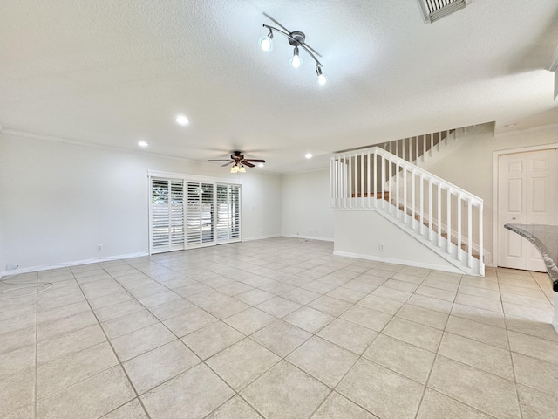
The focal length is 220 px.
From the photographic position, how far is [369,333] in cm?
212

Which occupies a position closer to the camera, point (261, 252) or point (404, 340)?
point (404, 340)

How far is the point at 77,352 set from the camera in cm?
190

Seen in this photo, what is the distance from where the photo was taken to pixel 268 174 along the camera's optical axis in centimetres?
870

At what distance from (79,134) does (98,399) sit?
468cm

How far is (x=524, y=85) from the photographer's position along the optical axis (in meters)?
2.58

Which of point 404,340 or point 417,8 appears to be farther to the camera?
point 404,340

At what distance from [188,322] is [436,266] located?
429 cm

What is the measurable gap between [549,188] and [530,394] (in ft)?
13.9

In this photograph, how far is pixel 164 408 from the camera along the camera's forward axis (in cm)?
134

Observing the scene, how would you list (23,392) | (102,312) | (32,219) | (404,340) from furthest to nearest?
(32,219) > (102,312) > (404,340) > (23,392)

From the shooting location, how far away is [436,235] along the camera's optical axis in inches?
168

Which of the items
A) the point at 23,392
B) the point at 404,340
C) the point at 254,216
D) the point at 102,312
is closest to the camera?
the point at 23,392

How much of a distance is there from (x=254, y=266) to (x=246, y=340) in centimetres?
252

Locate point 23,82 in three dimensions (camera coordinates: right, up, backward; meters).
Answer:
(-2.79, 1.39, -2.43)

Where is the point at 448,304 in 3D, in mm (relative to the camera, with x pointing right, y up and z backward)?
(2067, -1153, -2713)

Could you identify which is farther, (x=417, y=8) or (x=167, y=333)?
(x=167, y=333)

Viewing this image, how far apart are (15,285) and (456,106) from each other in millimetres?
7227

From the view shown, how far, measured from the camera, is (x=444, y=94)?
2.79 meters

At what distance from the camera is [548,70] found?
224 centimetres

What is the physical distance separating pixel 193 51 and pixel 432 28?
1.97 meters

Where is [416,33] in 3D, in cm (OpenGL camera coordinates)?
(110, 141, -178)

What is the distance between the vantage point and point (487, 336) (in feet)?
6.70
